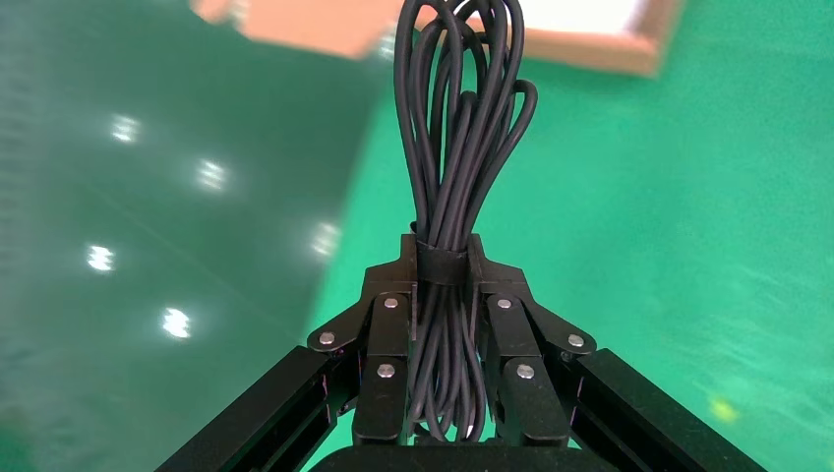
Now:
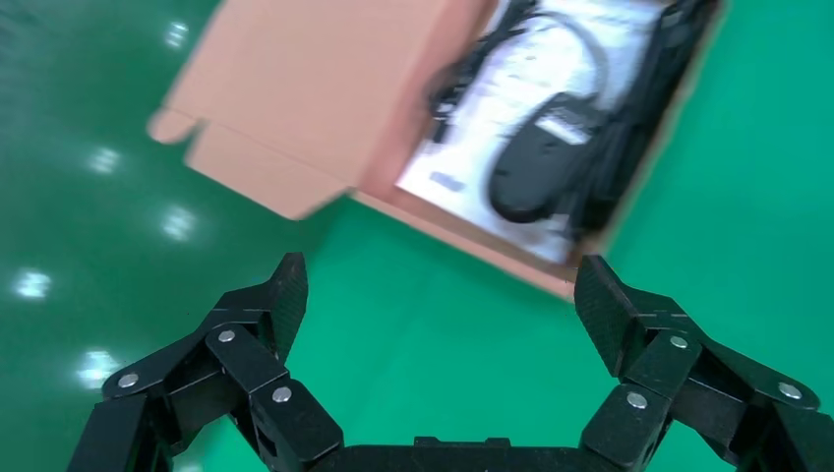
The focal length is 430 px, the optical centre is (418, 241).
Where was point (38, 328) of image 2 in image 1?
[143, 240]
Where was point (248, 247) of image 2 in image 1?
[310, 111]
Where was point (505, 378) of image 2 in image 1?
[586, 160]
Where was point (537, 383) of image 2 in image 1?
[619, 155]
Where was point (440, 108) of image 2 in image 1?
out of view
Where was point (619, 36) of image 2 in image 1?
out of view
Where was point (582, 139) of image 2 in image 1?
out of view
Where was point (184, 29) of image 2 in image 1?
out of view
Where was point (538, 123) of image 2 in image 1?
out of view
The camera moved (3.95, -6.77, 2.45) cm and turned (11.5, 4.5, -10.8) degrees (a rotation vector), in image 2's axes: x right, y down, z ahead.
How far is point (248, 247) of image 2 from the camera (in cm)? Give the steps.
Match in image 1: (310, 111)
Lens distortion: small
With the camera's turn undone = (310, 111) rotated by (-11.5, -4.5, 10.8) degrees = (297, 178)
Parallax in y = 178 - 247 = -69 px
Pixels from centre = 178 - 241 = -63 px
Depth = (focal length · move down - pixels from centre · move ahead) / parallax = (430 · (-6.77) - (-63) · 2.45) / (-69) = (-2911.1 - (-154.35)) / (-69) = -2756.75 / (-69) = 40.0 cm
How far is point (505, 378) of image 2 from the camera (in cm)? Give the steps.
Match in image 1: (586, 160)
Lens distortion: small
With the camera's turn undone = (586, 160) rotated by (-11.5, -4.5, 10.8) degrees = (550, 276)
Parallax in y = 276 - 378 = -102 px
Pixels from centre = 276 - 241 = 35 px
Depth = (focal length · move down - pixels from centre · move ahead) / parallax = (430 · (-6.77) - 35 · 2.45) / (-102) = (-2911.1 - 85.75) / (-102) = -2996.85 / (-102) = 29.4 cm
